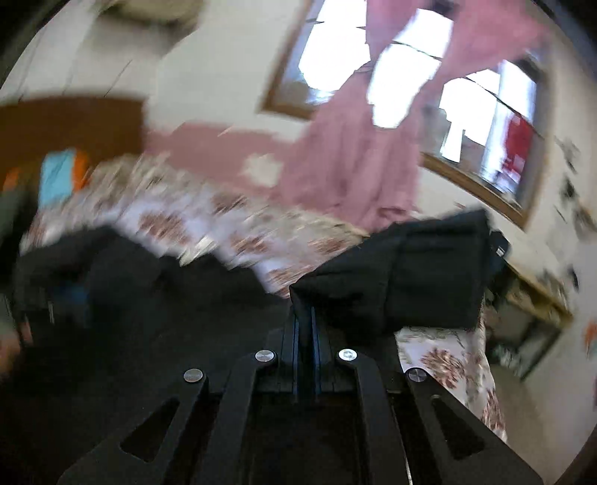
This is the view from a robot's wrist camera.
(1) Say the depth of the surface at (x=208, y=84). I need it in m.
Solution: 0.982 m.
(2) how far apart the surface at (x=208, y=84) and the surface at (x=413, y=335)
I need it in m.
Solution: 1.541 m.
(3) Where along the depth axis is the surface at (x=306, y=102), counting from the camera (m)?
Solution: 1.015 m.
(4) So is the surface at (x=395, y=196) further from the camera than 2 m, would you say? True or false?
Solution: False.
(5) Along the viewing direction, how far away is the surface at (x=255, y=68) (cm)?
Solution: 91.5 cm.
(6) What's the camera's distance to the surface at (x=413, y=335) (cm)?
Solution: 60.3 cm.
